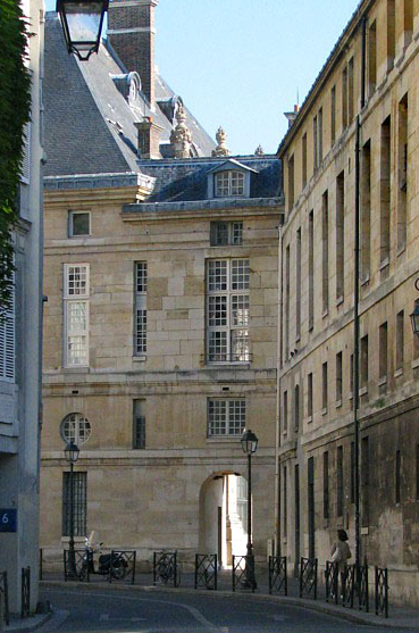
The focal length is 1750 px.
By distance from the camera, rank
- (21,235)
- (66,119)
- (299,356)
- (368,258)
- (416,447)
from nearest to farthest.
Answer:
(21,235) → (416,447) → (368,258) → (299,356) → (66,119)

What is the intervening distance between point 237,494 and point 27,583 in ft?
151

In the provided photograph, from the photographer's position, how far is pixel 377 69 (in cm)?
4133

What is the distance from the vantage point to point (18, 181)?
13.1m

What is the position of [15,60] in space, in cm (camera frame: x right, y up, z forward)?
(-147, 194, 1319)

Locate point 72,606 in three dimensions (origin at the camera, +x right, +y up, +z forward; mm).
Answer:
(-2750, -5795, 34977)

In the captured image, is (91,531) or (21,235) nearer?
(21,235)

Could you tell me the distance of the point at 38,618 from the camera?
28.6 metres

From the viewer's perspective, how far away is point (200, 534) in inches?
2343

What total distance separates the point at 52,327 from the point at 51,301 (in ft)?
3.15

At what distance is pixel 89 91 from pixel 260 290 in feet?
35.5

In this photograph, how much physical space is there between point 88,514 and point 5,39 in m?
48.2

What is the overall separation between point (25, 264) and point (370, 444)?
12976mm

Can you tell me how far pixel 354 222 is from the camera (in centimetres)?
4318

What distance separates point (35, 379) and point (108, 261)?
1222 inches

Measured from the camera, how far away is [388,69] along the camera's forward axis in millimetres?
39523

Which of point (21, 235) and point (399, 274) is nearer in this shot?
point (21, 235)

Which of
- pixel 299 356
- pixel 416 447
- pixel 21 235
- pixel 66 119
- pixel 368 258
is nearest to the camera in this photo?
pixel 21 235

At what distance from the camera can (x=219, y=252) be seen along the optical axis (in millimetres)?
61050

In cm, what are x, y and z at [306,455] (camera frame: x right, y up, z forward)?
(282, -405, 5119)

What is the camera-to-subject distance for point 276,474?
58.3 meters

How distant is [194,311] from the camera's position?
2391 inches
